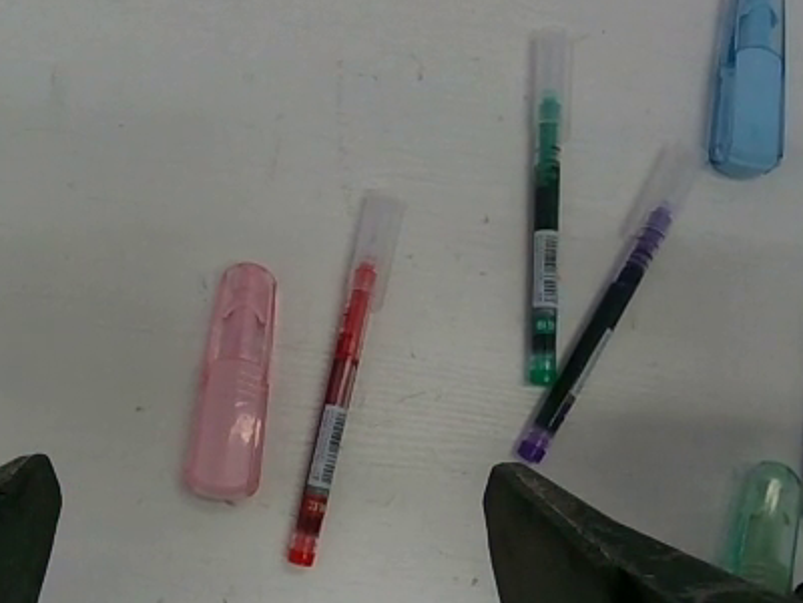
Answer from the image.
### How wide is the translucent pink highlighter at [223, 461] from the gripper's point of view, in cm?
2.4 cm

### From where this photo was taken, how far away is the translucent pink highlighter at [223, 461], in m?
0.275 m

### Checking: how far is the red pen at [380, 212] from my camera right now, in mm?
300 mm

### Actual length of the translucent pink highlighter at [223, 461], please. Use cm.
8.5 cm

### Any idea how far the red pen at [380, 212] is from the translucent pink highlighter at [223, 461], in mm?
111 mm

